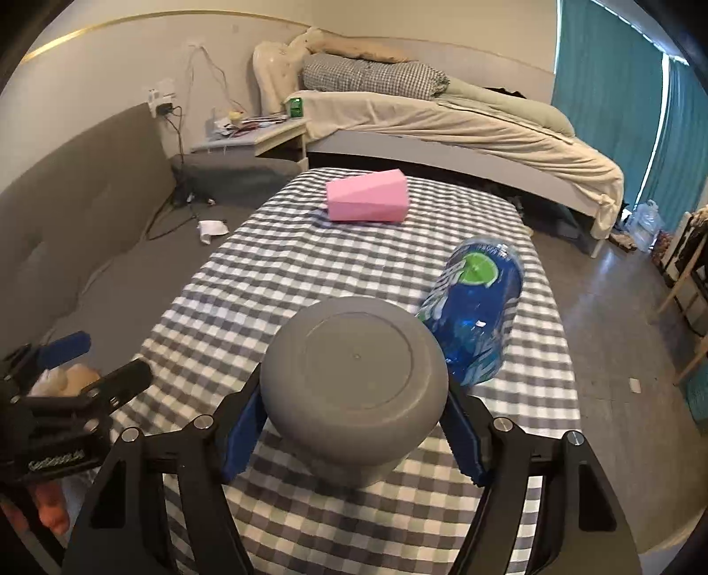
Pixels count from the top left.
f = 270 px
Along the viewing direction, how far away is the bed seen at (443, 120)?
approx. 41.9 inches

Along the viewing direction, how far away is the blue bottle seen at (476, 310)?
approx. 6.0 inches

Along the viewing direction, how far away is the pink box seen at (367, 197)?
approx. 11.9 inches

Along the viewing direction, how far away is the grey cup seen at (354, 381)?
approx. 3.3 inches

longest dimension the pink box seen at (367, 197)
approx. 3.8 inches

